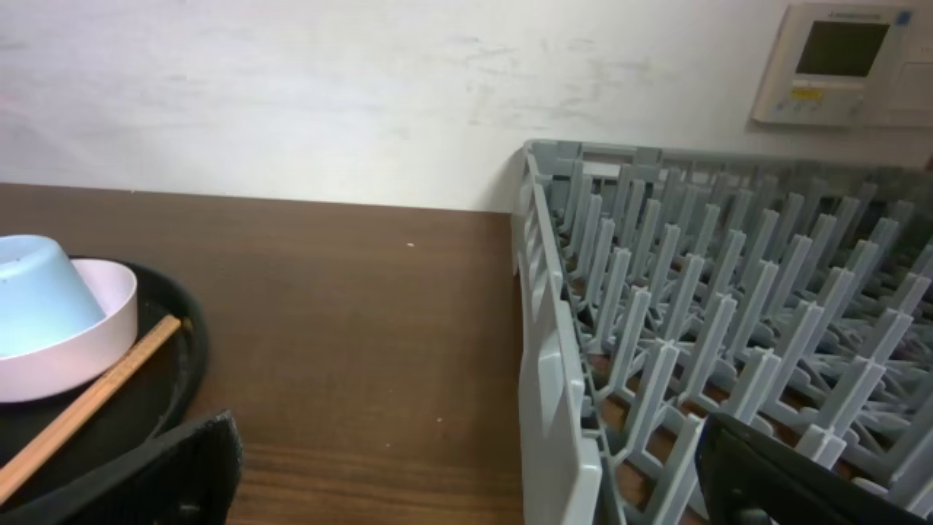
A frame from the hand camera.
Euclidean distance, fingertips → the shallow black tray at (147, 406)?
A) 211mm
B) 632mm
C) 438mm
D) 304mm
D) 304mm
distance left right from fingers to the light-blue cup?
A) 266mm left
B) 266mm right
A) 266mm left
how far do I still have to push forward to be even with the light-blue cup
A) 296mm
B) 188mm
B) 188mm
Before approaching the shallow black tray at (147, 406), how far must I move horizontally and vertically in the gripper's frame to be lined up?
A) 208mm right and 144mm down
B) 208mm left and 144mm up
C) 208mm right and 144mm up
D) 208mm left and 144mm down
D) 208mm left and 144mm down
